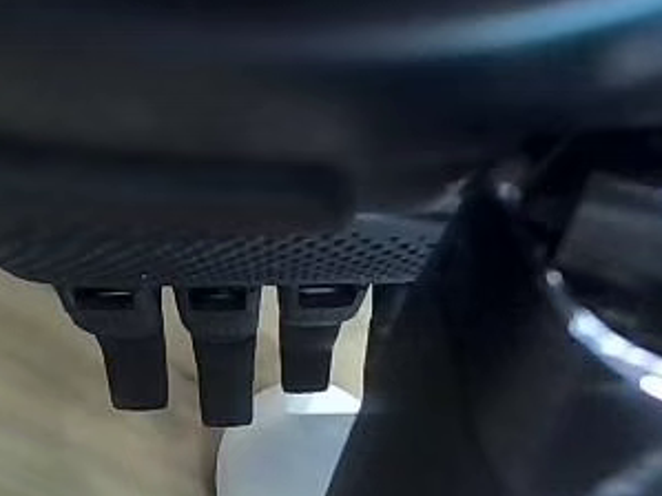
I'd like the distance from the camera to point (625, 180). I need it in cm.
5.9 cm
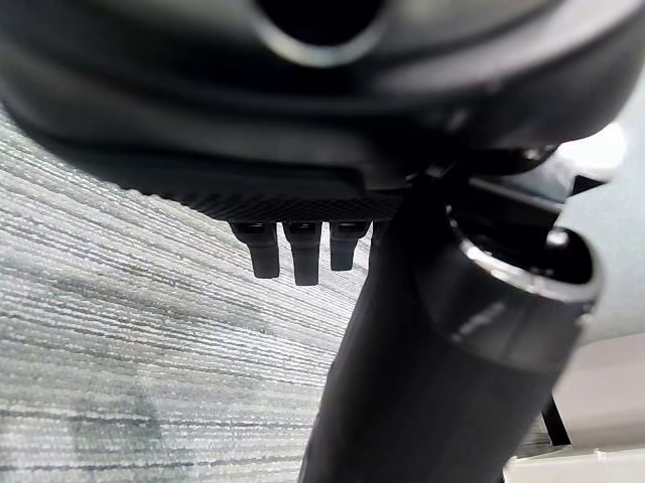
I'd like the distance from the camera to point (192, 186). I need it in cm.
6.2 cm
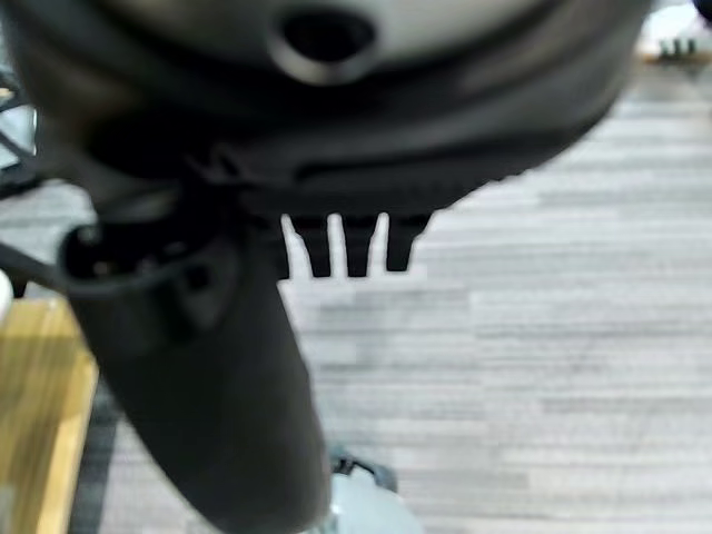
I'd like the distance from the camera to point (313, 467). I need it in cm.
7.8 cm
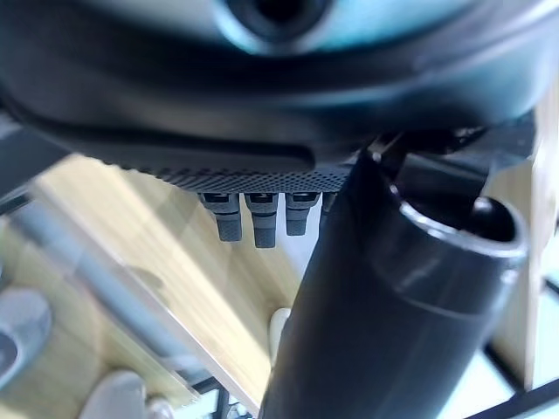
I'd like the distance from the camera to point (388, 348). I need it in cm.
6.0 cm
